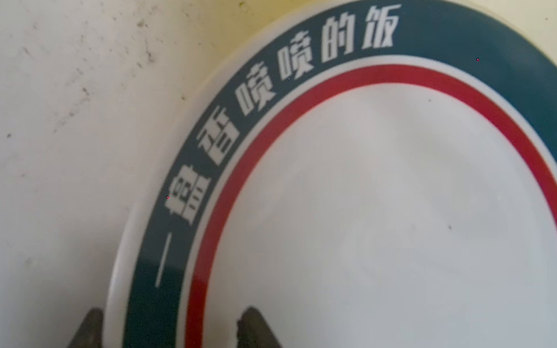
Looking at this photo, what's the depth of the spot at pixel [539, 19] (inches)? 7.1
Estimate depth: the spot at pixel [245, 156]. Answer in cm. 10.5
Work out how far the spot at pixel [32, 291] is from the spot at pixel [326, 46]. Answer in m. 0.096
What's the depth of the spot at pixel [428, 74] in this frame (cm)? 13.6
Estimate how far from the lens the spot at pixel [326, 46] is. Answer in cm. 11.1
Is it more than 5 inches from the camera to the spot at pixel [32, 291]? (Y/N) N
